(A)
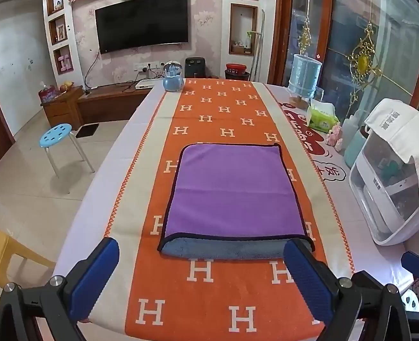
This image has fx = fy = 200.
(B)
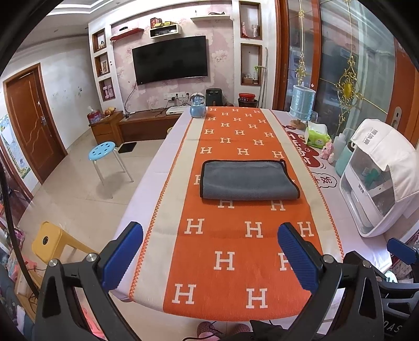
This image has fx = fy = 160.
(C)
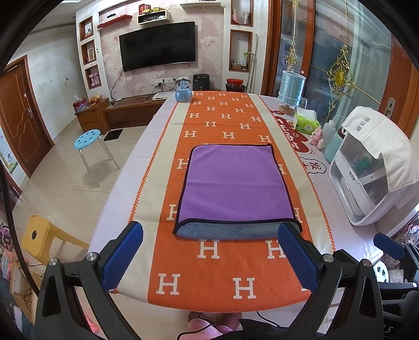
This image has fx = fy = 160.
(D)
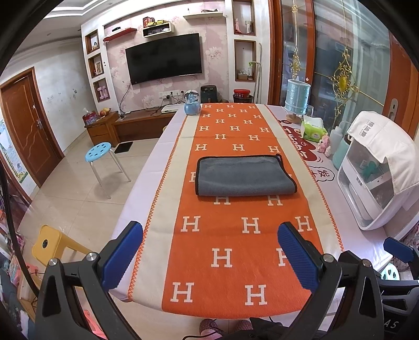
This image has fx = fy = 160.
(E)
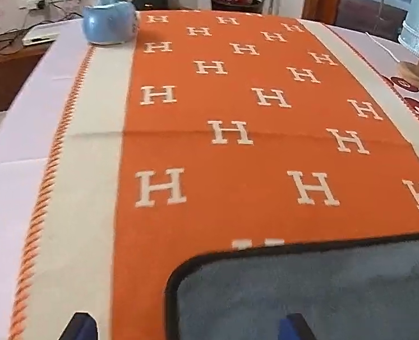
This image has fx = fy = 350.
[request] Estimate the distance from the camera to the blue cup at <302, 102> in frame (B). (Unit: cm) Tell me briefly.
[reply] Estimated at 69.9 cm.
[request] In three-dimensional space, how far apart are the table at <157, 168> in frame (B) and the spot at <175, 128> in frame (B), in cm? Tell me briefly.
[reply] Close to 34.5 cm.
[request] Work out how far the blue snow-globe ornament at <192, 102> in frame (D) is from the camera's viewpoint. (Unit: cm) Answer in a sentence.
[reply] Its depth is about 88.0 cm.
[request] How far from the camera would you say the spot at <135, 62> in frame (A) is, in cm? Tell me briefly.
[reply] Roughly 204.8 cm.
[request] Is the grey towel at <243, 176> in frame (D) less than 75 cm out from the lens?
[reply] Yes
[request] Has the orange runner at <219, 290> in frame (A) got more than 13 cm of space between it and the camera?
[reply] Yes
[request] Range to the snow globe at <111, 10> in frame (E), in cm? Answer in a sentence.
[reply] It's 54.3 cm away.
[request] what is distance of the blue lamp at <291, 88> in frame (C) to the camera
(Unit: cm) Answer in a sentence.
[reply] The blue lamp at <291, 88> in frame (C) sits about 68.3 cm away.
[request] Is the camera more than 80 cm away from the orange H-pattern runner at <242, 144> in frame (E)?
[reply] No
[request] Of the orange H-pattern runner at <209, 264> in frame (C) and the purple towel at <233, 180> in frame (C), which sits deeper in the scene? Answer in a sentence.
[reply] That would be the purple towel.
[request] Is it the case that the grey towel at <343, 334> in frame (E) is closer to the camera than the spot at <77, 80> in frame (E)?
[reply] Yes
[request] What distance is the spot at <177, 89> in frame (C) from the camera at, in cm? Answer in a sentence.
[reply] The camera is 83.1 cm from the spot at <177, 89> in frame (C).
